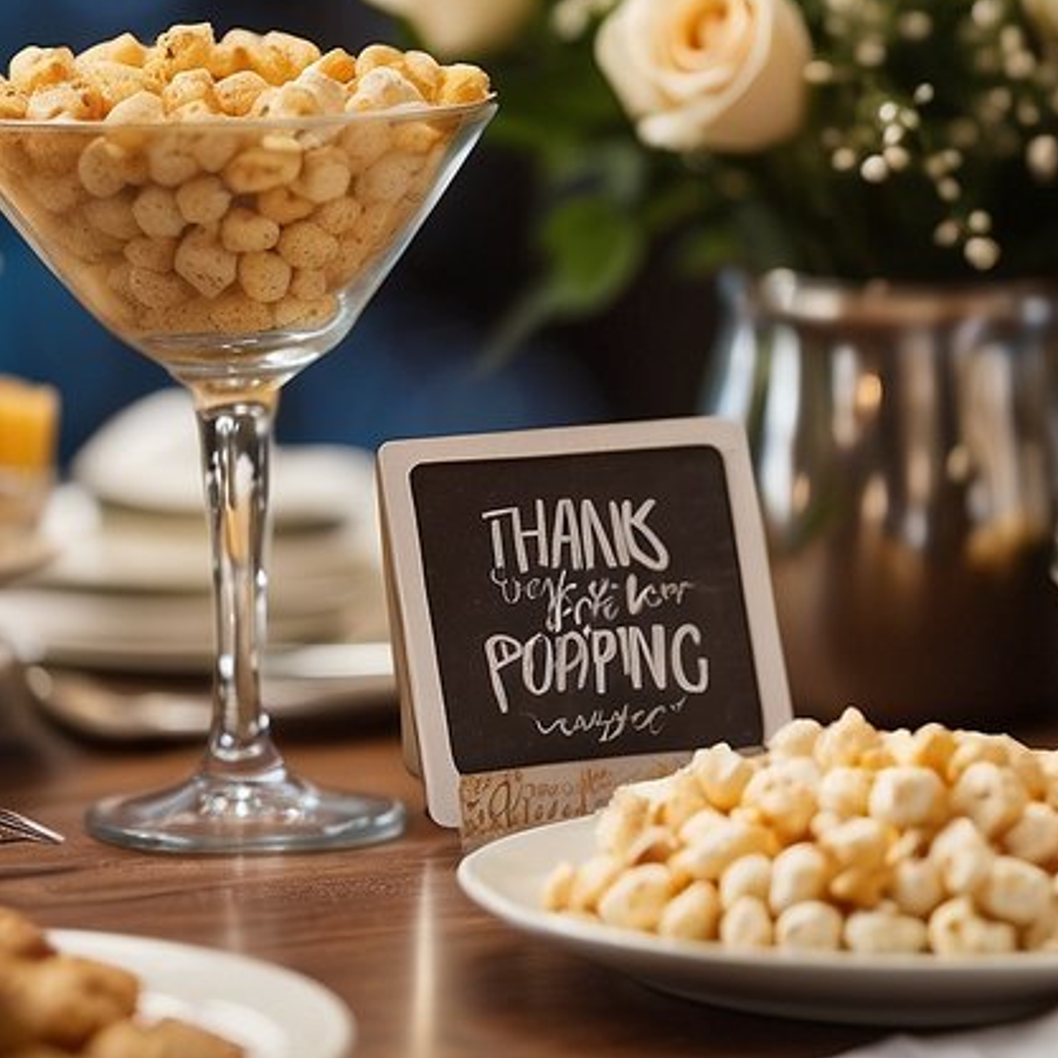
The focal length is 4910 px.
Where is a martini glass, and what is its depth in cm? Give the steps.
Location: (234, 351)
Edges: (216, 117), (254, 848)
Apparent size = √((254 - 216)² + (848 - 117)²) = 732 px
True size ≈ 17.7 cm
Distance = focal length × true size / apparent size = 4910 × 17.7 / 732 = 118.7 cm
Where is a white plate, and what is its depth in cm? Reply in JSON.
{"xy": [907, 980], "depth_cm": 103.5}
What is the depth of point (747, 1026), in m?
1.075
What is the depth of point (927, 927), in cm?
104.7
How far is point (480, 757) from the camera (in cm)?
122.4
